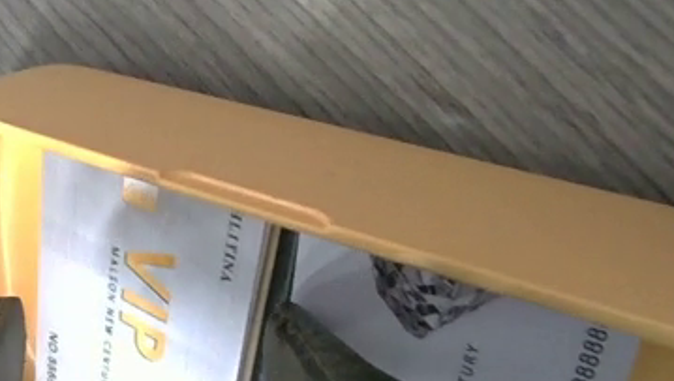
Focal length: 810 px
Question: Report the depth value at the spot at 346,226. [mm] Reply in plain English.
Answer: Looks like 102 millimetres.

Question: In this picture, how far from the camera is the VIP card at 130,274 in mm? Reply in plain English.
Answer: About 157 millimetres.

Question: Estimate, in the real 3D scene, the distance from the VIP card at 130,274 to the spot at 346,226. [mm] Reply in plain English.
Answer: Around 70 millimetres.

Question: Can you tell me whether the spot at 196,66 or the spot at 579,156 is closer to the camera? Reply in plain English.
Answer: Closer: the spot at 579,156

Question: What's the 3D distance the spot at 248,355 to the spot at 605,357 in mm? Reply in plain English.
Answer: About 60 millimetres, straight-line.

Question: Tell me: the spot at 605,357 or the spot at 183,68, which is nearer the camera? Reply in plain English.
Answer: That's the spot at 605,357.

